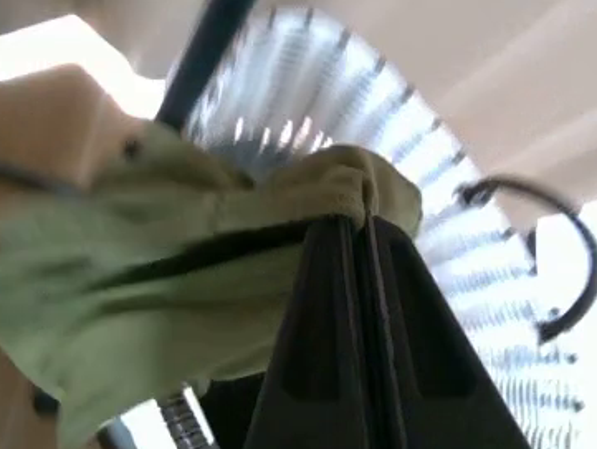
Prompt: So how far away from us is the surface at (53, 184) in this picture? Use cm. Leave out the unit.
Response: 72.9

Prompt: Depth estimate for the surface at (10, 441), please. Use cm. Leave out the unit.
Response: 63.3

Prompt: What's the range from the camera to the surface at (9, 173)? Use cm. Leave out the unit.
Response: 69.5

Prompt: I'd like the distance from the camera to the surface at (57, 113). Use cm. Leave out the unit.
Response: 73.8

